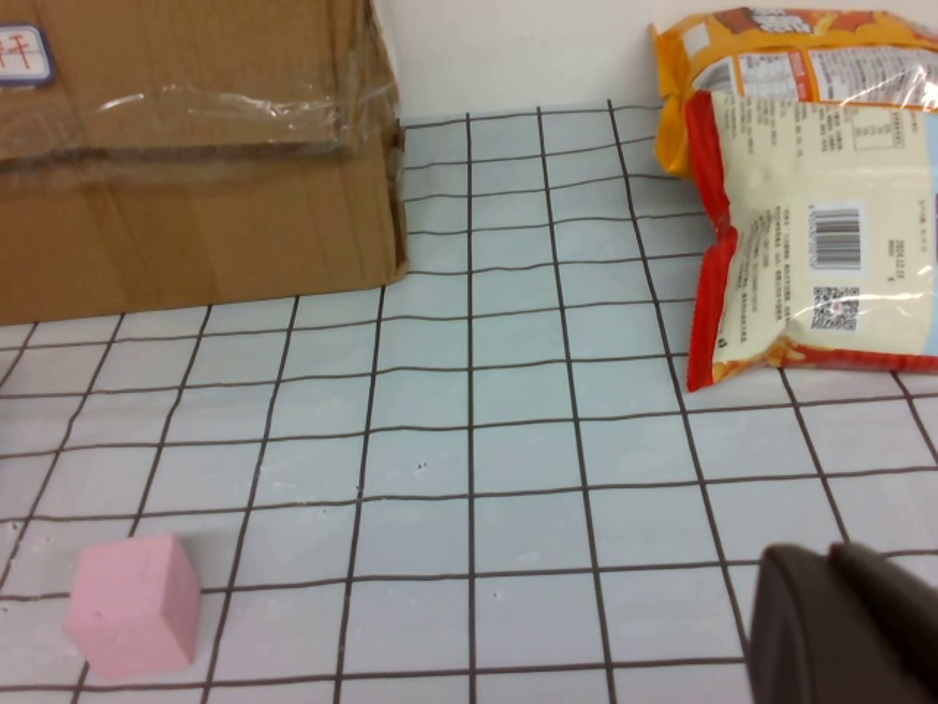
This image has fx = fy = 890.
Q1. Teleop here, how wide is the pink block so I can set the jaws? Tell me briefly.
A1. About 2.0 inches.

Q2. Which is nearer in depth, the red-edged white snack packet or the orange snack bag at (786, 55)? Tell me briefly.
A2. Looks like the red-edged white snack packet.

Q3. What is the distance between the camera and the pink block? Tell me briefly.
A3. 12.4 inches from the camera.

